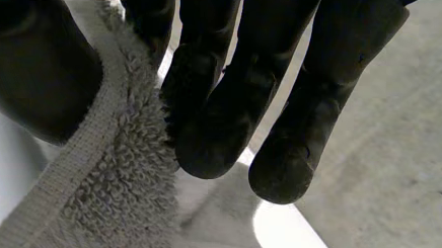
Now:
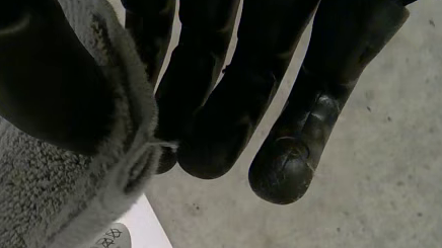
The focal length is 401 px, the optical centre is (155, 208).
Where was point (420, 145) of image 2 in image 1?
out of view
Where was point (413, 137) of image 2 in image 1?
out of view
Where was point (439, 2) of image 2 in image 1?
out of view
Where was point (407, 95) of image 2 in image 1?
out of view
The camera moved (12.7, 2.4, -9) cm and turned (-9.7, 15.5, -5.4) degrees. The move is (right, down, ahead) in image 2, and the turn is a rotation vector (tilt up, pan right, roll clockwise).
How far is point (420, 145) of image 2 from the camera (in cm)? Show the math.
Same point in image 1: out of view, so can't triangulate
Depth by eye ≈ 56.7 cm
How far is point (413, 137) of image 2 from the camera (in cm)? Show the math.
Same point in image 1: out of view, so can't triangulate
Depth by eye ≈ 57.1 cm
